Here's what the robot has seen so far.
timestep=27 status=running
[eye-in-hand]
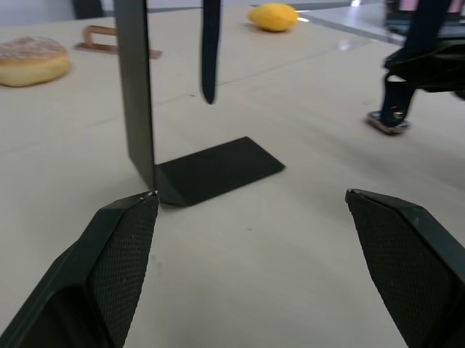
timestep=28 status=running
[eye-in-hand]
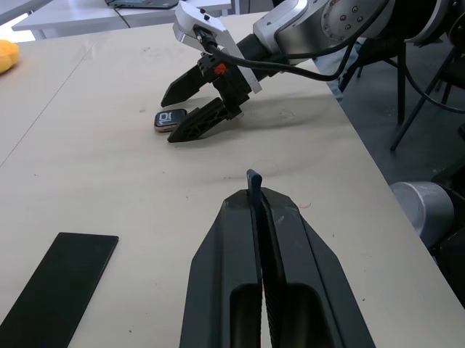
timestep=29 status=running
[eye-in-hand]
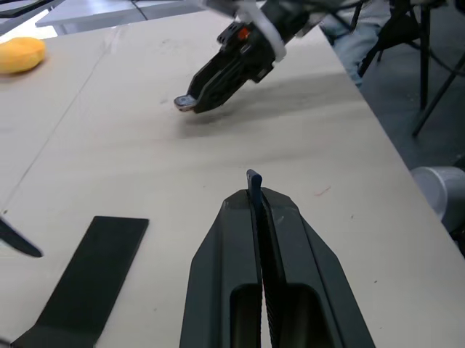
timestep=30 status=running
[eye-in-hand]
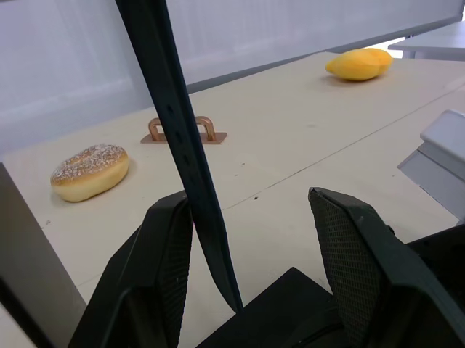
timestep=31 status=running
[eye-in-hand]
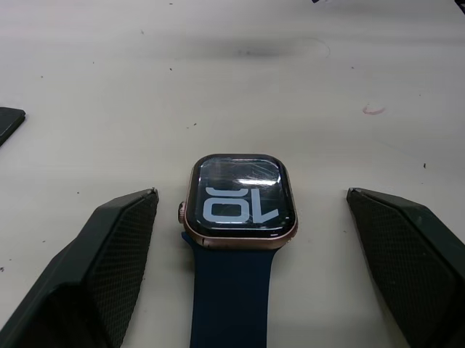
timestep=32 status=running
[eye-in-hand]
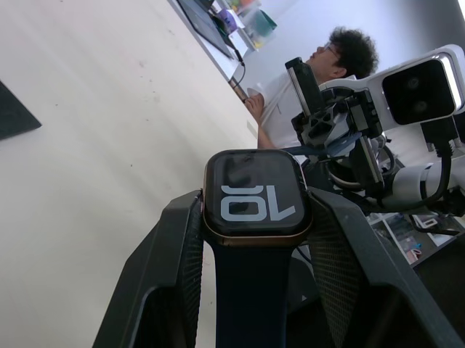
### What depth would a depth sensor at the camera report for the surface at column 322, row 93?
8.7 inches

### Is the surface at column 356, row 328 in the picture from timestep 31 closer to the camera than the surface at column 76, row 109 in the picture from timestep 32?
yep

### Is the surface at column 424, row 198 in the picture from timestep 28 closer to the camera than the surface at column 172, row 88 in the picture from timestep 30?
nope

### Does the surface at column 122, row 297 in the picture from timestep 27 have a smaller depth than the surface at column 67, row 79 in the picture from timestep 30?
yep

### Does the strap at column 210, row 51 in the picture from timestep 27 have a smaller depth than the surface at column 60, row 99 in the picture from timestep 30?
yep

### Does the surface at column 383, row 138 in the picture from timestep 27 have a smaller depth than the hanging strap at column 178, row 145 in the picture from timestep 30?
nope

